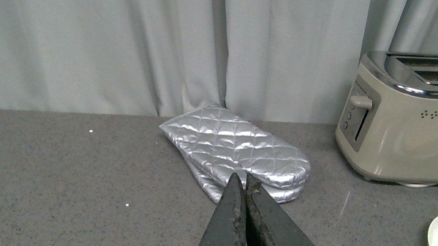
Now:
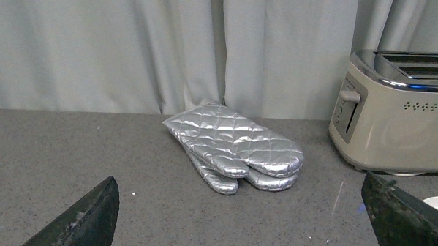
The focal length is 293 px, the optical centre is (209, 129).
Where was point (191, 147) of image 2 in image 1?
[190, 154]
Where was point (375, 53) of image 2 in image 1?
[388, 55]
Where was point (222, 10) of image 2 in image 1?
[224, 7]
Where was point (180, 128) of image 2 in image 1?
[178, 133]
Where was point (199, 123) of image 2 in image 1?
[199, 127]
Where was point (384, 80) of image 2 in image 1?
[399, 86]
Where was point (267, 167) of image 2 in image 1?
[272, 177]
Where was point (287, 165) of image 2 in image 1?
[293, 175]
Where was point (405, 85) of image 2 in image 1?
[422, 92]
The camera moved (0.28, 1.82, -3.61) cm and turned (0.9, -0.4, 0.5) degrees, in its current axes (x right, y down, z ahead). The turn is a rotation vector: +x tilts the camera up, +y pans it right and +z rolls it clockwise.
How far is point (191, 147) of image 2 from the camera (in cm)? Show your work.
Match in image 1: (190, 154)
Lens distortion: small
With the camera's turn undone = (190, 154) rotated by (-0.9, 0.4, -0.5) degrees = (192, 159)
Shift in y = 159 - 147 = 12 px
Pixels from centre = 159 - 129 = 30 px
Depth = (focal length × move down - pixels from centre × move ahead) / shift = (293 × 1.82 - 30 × (-3.61)) / 12 = (533.26 - (-108.3)) / 12 = 641.56 / 12 = 53.5 cm
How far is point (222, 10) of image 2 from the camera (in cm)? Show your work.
Match in image 1: (224, 7)
Lens distortion: small
With the camera's turn undone = (224, 7) rotated by (-0.9, 0.4, -0.5) degrees = (225, 12)
Shift in x = 225 - 222 = 3 px, too small to triangulate
Depth by eye ≈ 57.6 cm
